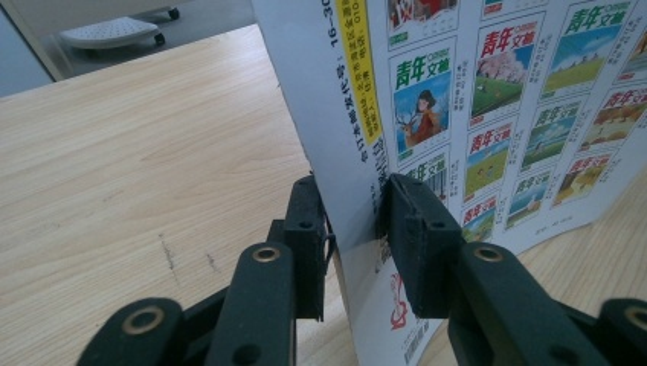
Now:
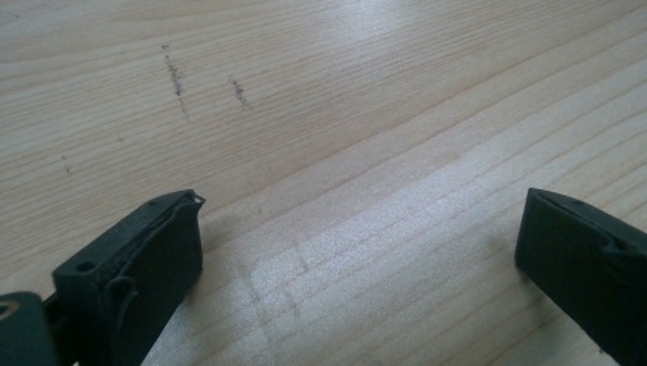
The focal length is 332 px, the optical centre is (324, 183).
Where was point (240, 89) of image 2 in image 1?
[212, 259]
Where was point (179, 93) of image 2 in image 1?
[172, 268]
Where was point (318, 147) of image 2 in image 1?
hidden
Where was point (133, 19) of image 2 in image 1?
[138, 217]
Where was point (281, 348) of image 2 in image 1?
out of view
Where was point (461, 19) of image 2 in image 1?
hidden
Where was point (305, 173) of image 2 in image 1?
hidden
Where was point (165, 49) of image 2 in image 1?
[161, 237]
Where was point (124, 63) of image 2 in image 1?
[134, 250]
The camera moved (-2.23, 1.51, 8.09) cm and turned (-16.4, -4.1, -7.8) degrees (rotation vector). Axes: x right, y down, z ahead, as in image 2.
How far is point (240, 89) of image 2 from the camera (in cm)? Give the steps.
Match in image 1: (212, 259)
Lens distortion: small
Corrected for the turn = (212, 259) rotated by (16.4, 4.1, 7.8) degrees = (237, 149)
Shift in y = 149 − 89 = 60 px
Pixels from centre = 149 − 183 = -34 px
Depth = (focal length × move down − pixels from centre × move ahead) / shift = (332 × 1.51 − (-34) × 8.09) / 60 = (501.32 − (-275.06)) / 60 = 776.38 / 60 = 12.9 cm
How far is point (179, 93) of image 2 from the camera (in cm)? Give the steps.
Match in image 1: (172, 268)
Lens distortion: small
Corrected for the turn = (172, 268) rotated by (16.4, 4.1, 7.8) degrees = (200, 152)
Shift in y = 152 − 93 = 59 px
Pixels from centre = 152 − 183 = -31 px
Depth = (focal length × move down − pixels from centre × move ahead) / shift = (332 × 1.51 − (-31) × 8.09) / 59 = (501.32 − (-250.79)) / 59 = 752.11 / 59 = 12.7 cm
